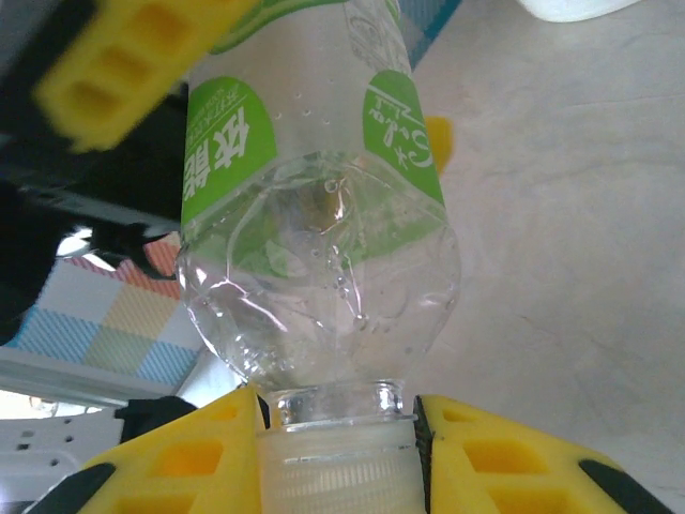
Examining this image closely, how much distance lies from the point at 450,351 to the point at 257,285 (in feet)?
0.856

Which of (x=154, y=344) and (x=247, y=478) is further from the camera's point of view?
(x=154, y=344)

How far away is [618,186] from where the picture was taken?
0.845 feet

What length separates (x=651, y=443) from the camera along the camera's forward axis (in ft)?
0.648

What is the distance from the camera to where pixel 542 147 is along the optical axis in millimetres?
316

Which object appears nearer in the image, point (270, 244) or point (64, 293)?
point (270, 244)

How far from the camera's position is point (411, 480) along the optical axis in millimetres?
72

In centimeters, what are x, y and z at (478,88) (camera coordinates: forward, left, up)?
(40.3, -13.6, 16.4)

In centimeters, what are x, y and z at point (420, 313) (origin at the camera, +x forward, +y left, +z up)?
(8.2, -1.6, -1.1)

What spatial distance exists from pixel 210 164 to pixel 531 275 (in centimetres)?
25.0

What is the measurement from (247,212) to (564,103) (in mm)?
321

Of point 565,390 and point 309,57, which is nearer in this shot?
point 309,57

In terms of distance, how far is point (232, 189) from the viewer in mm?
83

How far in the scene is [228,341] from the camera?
3.18 inches

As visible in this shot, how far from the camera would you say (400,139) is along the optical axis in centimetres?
8.8

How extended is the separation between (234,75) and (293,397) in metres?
0.069

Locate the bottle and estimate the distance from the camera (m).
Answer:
(321, 241), 0.075 m

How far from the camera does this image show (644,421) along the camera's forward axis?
0.665 ft
